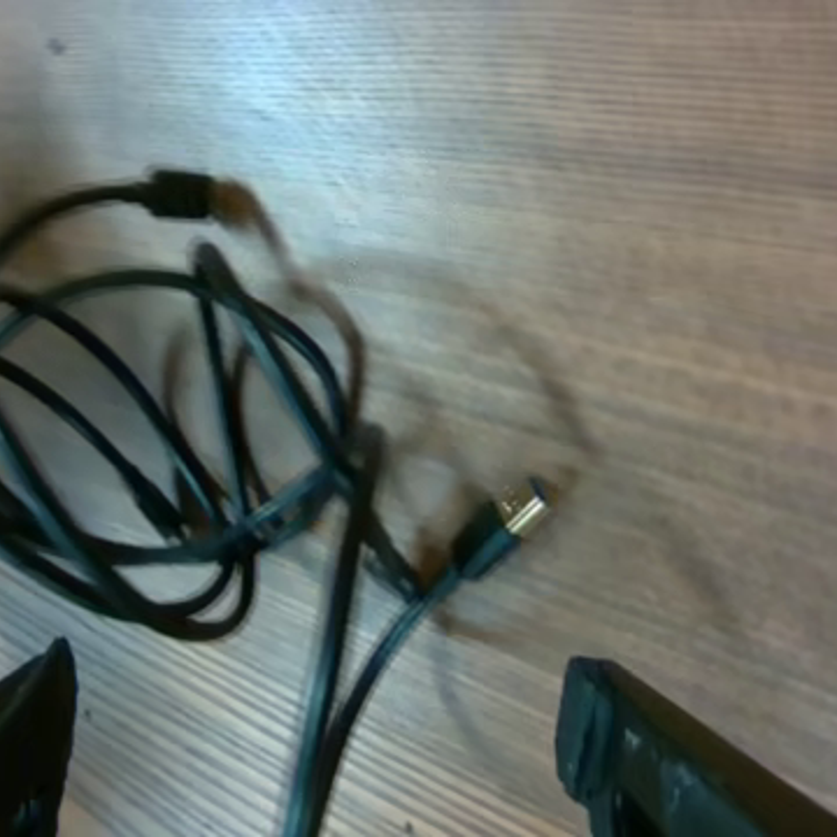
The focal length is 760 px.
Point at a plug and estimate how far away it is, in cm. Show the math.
Location: (512, 512)
Edge pixels: (453, 568), (544, 483)
Size in the image = √((544 - 453)² + (568 - 483)²) = 125 px
Physical size ≈ 3.6 cm
Depth = focal length · physical size / size in the image = 760 · 3.6 / 125 = 21.9 cm
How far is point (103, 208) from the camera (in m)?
0.27
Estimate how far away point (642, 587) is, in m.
0.19
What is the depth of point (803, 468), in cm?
16.9
